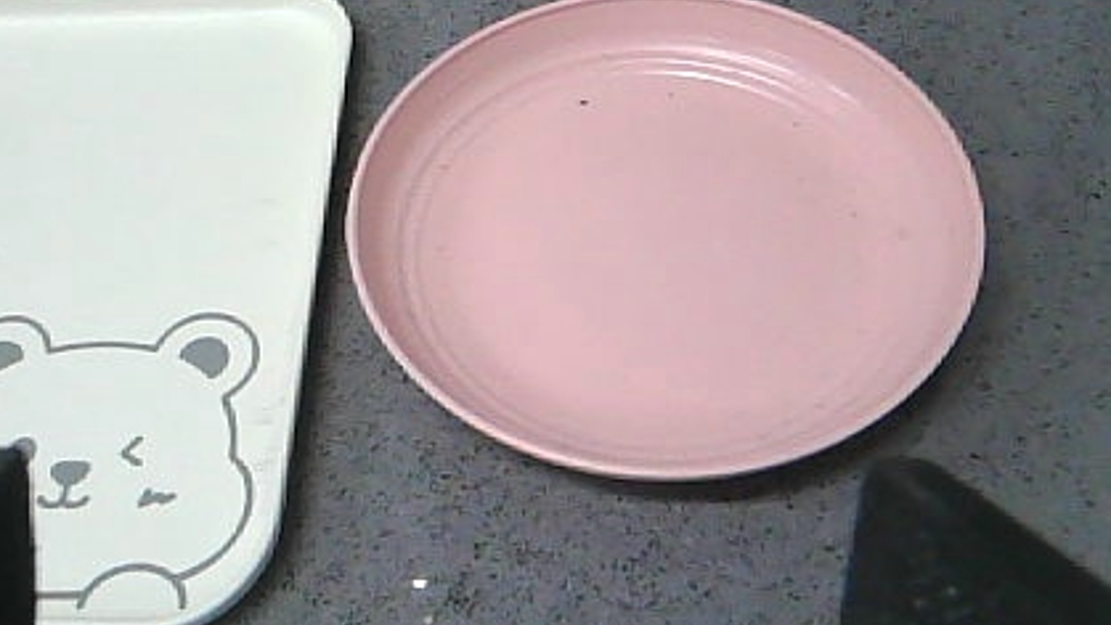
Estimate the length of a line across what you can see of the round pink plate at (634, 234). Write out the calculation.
Real size ≈ 19.8 cm
Opposite edges: (348, 234), (982, 234)
Size in pixels = 982 - 348 = 634 px
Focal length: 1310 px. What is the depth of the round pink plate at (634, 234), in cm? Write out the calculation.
Depth = focal length · real size / size in pixels = 1310 · 19.8 / 634 = 40.9 cm
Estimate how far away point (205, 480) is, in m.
0.402
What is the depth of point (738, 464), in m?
0.365
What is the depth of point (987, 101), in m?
0.477
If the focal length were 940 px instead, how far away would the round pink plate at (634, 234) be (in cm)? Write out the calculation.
Depth = focal length · real size / size in pixels = 940 · 19.8 / 634 = 29.4 cm
